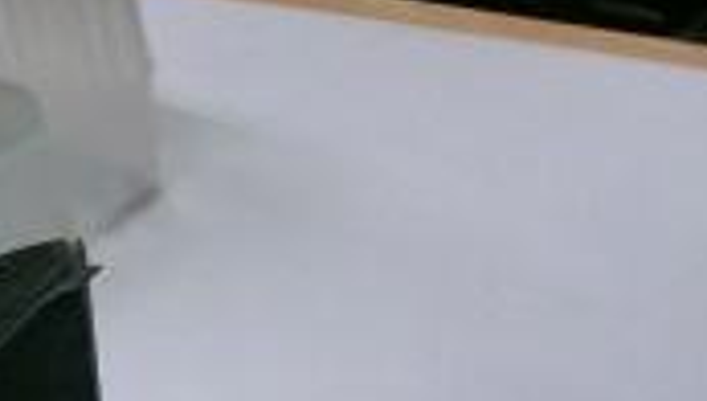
1. Let me know the depth of the spot at pixel column 214, row 358. (Unit: millimeters) Answer in a sentence.
Looking through the camera, the spot at pixel column 214, row 358 is about 272 mm away.
2. Identify whichever of the spot at pixel column 218, row 79 and the spot at pixel column 700, row 386 lies farther from the camera. Answer in a sentence.
Of the two, the spot at pixel column 218, row 79 and the spot at pixel column 700, row 386, the farther is the spot at pixel column 218, row 79.
3. Does the spot at pixel column 259, row 71 lie farther from the camera than the spot at pixel column 226, row 165?
Yes.
